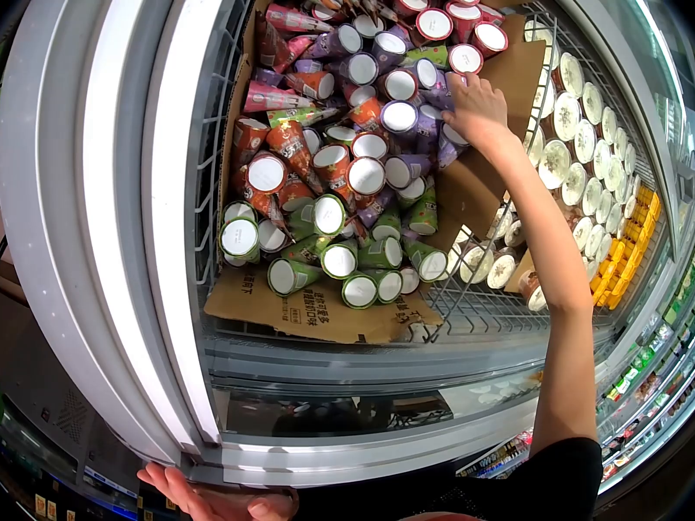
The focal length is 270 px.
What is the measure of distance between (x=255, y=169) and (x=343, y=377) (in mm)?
333

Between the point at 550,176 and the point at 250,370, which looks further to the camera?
the point at 550,176

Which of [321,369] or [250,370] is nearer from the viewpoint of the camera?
[250,370]

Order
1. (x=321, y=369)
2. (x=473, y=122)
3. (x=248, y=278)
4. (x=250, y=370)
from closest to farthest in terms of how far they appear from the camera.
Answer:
1. (x=473, y=122)
2. (x=250, y=370)
3. (x=321, y=369)
4. (x=248, y=278)

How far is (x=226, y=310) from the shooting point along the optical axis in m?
0.336

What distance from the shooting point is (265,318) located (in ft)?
1.158

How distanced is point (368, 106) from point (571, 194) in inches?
18.67

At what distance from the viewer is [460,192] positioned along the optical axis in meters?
0.422

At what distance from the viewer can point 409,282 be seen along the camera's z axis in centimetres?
50.9

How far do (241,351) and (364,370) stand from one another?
0.616 feet

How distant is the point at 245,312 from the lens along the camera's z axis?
0.348m

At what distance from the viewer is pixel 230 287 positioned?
1.296ft

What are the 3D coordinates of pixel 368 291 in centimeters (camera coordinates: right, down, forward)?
(3.4, 5.1, 44.0)

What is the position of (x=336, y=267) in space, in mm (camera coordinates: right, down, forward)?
(-18, 12, 440)

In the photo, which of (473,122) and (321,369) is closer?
(473,122)

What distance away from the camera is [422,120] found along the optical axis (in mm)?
399

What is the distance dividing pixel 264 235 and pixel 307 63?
1.107ft

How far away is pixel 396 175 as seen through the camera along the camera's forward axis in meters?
0.414

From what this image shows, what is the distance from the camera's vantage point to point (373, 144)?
40.3 cm

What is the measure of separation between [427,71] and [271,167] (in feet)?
1.035

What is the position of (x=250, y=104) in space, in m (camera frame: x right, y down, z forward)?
(-0.155, -0.251, 0.358)

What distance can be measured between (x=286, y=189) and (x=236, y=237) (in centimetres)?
11.0

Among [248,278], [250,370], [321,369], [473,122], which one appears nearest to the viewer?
[473,122]
